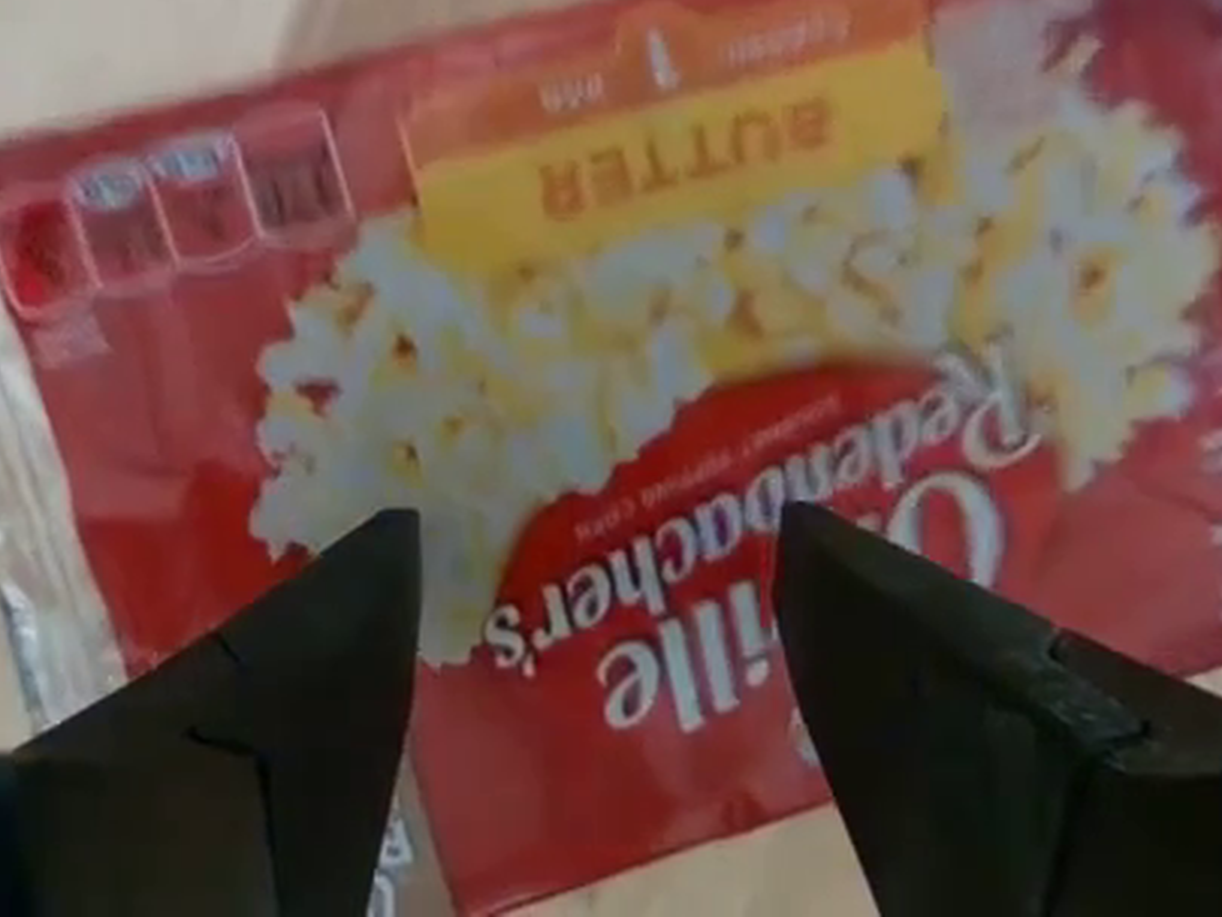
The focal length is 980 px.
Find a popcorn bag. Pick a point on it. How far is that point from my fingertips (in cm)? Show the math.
Where the fingertips would meet: at (593, 555), depth ≈ 11.0 cm
Popcorn bag: at (819, 224), depth ≈ 11.5 cm
Forward = object depth - fingertip depth = 11.5 - 11.0 = 0.5 cm
Right of the fingertips ≈ 2.7 cm
Down from the fingertips ≈ -3.8 cm
Total distance = sqrt(forward^2 + right^2 + down^2) = sqrt(0.5^2 + 2.7^2 + (-3.8)^2) = 4.7 cm
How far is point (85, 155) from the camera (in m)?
0.107
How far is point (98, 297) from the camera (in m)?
0.107
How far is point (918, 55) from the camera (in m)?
0.115
